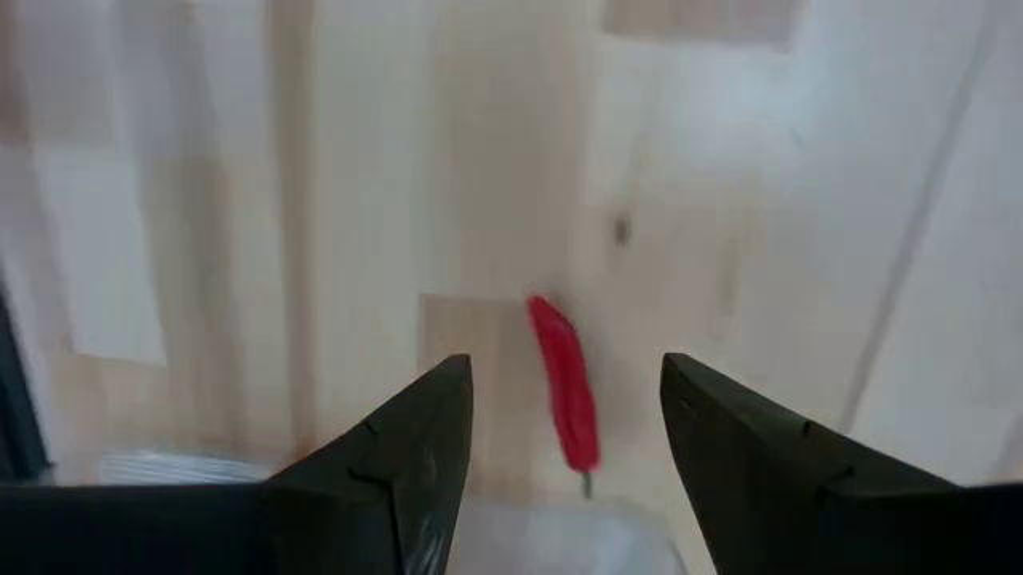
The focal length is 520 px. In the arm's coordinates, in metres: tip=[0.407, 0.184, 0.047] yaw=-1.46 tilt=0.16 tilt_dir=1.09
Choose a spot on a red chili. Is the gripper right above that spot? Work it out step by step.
Red chili: pixel (563, 388)
Spot straight below the gripper: (576, 315)
Offset right in the image ≈ -0.002 m
Offset up in the image ≈ -0.021 m
Image right, in the arm's axes = (cos(yaw), sin(yaw)) = (cos(-1.46), sin(-1.46)) = (0.111, -0.994)
Image up, in the arm's axes = (-sin(yaw), cos(yaw)) = (0.994, 0.111)
Move = offset right × image right + offset up × image up = -0.002 × (0.111, -0.994) + (-0.021) × (0.994, 0.111) = (-0.021, 0.000) m
Goal = tip + move = (0.407, 0.184) + (-0.021, 0.000) = (0.386, 0.184) m
Length of the move = √((-0.021)² + 0.000²) = 0.021 m
Lined up (within 0.02 m)? 0.021 ≥ 0.02, so no
